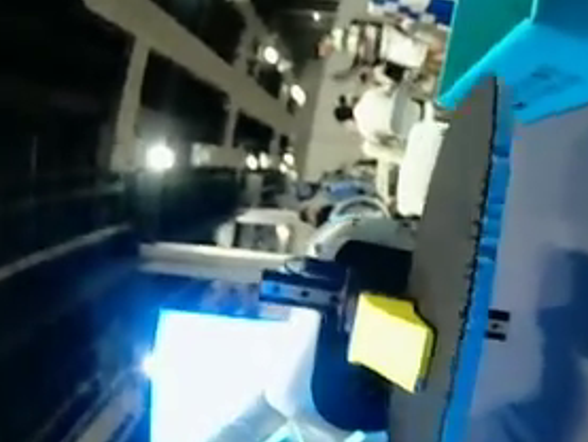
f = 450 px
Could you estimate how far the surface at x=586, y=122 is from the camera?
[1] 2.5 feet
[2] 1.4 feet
2

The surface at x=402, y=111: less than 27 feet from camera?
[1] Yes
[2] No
1

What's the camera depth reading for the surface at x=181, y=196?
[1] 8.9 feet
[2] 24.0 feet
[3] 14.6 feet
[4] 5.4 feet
2

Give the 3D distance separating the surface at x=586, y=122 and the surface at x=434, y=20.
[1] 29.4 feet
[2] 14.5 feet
2

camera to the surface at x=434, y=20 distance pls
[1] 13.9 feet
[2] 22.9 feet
1

